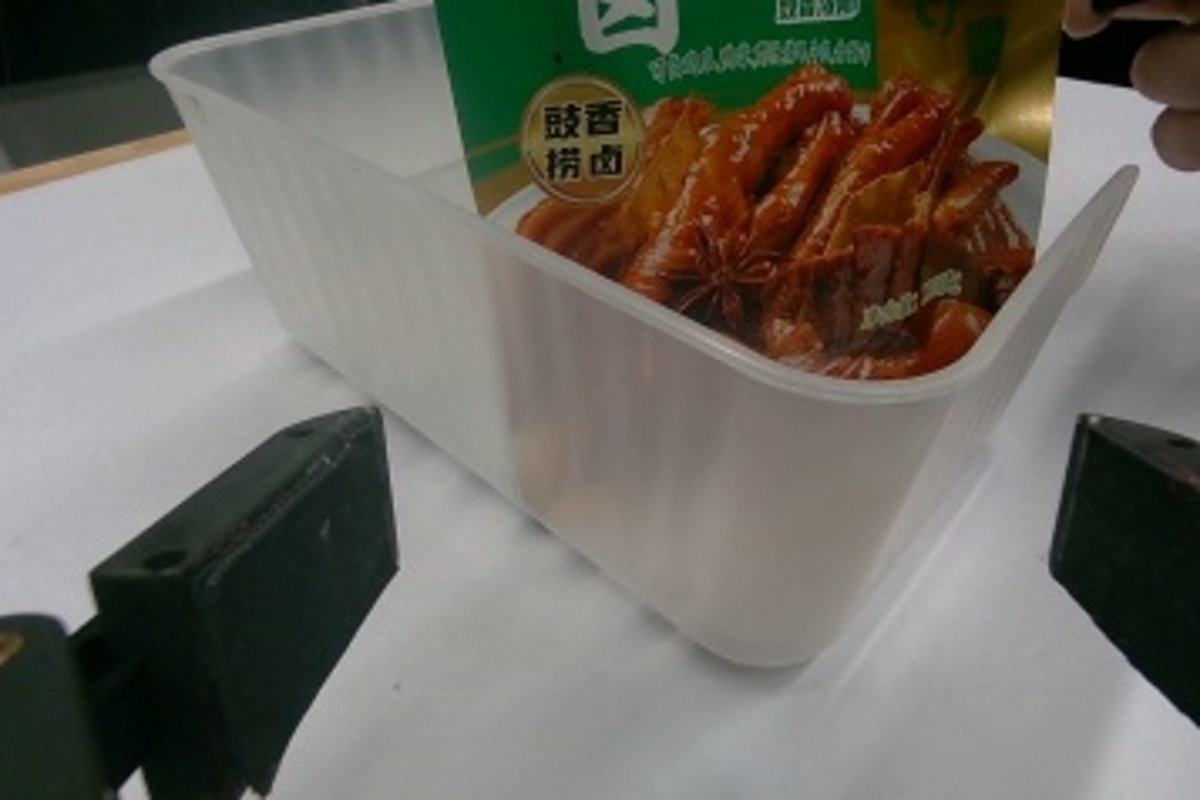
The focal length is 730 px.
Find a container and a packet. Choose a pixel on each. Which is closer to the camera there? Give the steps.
Container: pixel (741, 478), depth ≈ 12.8 cm
Packet: pixel (771, 152), depth ≈ 17.7 cm
Depths: 12.8 < 17.7
Closer: container
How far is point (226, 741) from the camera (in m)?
0.063
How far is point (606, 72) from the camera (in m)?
0.170
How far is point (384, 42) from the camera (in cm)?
25.1
